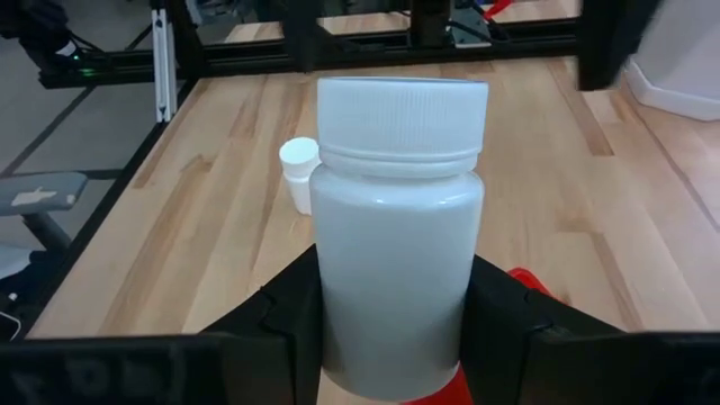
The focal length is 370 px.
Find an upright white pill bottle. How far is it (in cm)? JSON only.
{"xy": [401, 235], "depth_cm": 6.6}
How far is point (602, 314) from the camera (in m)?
0.270
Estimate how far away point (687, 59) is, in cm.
35.9
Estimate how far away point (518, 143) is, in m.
0.398
